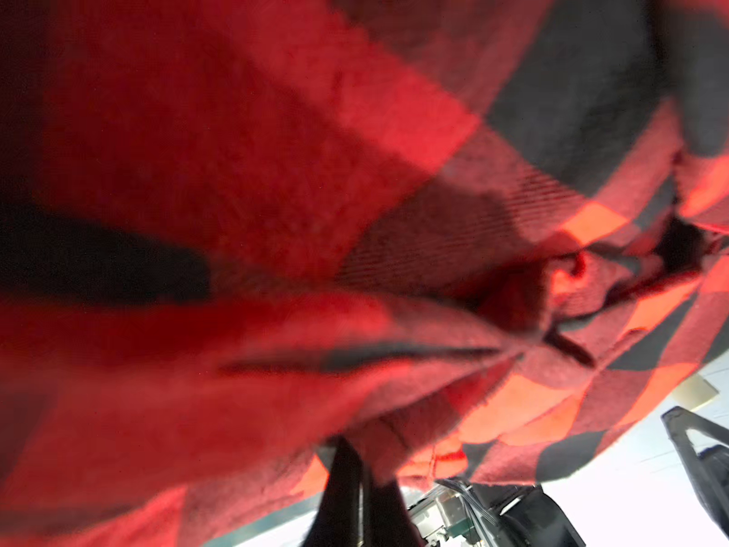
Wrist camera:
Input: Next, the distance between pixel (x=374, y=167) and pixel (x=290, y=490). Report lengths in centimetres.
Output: Pixel (x=374, y=167) and pixel (x=290, y=490) sit about 10.4 centimetres from each other.
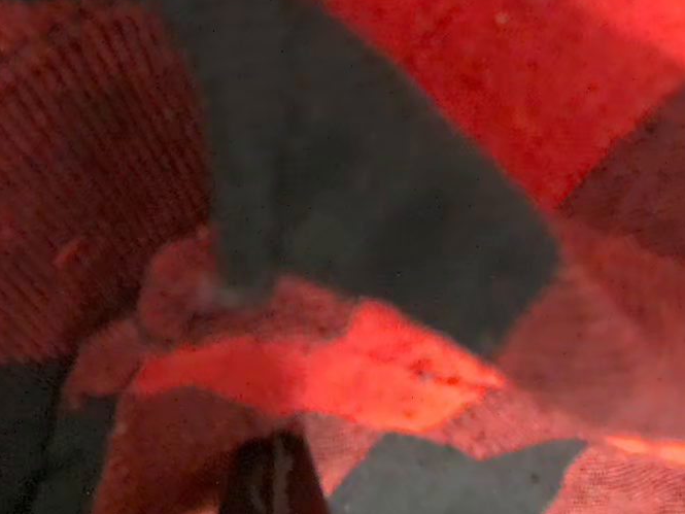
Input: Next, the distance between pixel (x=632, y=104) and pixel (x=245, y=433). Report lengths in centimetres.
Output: Pixel (x=632, y=104) and pixel (x=245, y=433) sit about 5.6 centimetres from each other.
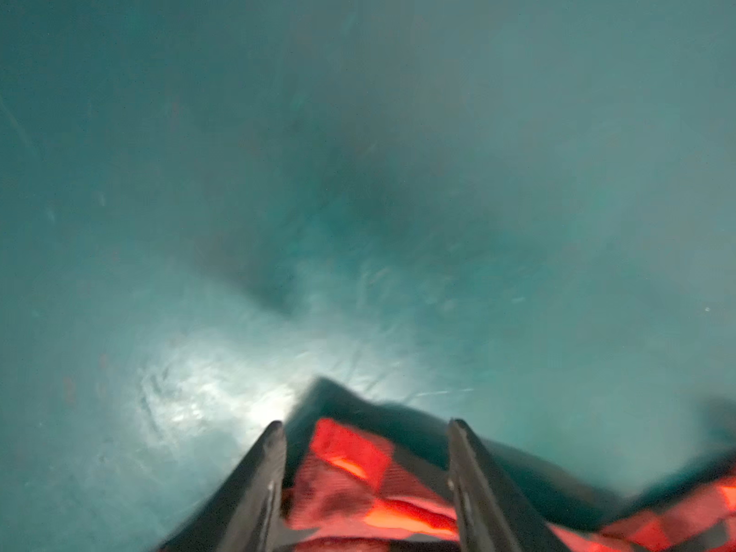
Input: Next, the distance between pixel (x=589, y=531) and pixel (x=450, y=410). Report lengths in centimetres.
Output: Pixel (x=589, y=531) and pixel (x=450, y=410) sit about 12.3 centimetres from each other.
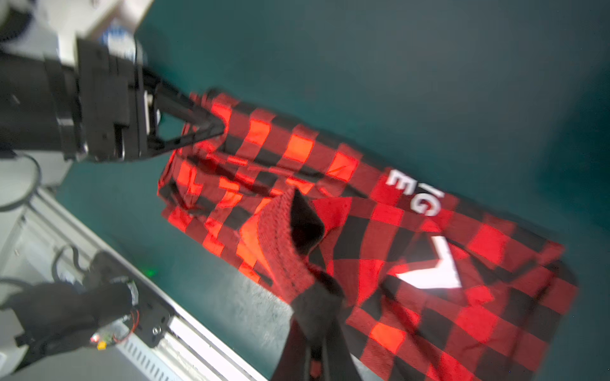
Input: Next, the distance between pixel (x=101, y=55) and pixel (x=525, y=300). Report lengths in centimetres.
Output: Pixel (x=101, y=55) and pixel (x=525, y=300) sit about 50.1 centimetres from each other.
